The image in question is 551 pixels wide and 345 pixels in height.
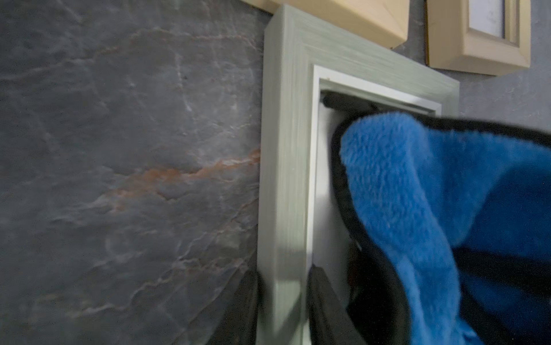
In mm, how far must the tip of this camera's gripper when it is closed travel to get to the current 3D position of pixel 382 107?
101

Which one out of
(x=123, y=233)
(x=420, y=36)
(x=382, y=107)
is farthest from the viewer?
(x=420, y=36)

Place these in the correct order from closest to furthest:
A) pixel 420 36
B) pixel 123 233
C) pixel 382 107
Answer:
pixel 123 233 → pixel 382 107 → pixel 420 36

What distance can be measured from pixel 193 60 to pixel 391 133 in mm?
91

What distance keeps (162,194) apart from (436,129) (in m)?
0.132

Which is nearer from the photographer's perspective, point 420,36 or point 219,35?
point 219,35

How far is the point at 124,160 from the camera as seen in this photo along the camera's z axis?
0.238 ft

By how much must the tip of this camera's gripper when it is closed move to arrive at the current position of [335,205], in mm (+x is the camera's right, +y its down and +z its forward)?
(33, -32, 11)

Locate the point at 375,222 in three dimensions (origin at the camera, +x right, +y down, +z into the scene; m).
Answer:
(0.046, 0.023, 0.089)

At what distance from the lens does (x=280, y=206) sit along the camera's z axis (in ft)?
0.270

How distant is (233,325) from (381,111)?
4.33 inches

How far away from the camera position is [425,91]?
0.381 ft

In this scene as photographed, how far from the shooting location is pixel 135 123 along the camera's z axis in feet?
0.241

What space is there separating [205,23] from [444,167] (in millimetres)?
128

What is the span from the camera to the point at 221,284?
9.1cm

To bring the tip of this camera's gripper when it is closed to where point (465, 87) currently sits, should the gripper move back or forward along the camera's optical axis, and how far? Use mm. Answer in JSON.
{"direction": "forward", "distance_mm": 73}

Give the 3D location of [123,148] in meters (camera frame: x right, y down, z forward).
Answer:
(-0.057, -0.008, 0.072)

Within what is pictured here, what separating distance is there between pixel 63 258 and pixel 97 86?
2.28 inches

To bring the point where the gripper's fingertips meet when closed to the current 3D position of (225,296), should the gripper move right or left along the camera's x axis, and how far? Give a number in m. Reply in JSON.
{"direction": "left", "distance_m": 0.024}

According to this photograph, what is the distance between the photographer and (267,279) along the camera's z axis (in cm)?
8.4

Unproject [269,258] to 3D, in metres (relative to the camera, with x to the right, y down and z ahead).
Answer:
(-0.003, 0.036, 0.084)

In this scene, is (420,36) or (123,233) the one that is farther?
(420,36)

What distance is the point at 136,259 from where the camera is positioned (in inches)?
2.97

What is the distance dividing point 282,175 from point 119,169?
0.205 feet

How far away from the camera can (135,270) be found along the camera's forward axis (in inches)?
2.98

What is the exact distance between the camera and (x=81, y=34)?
0.222ft
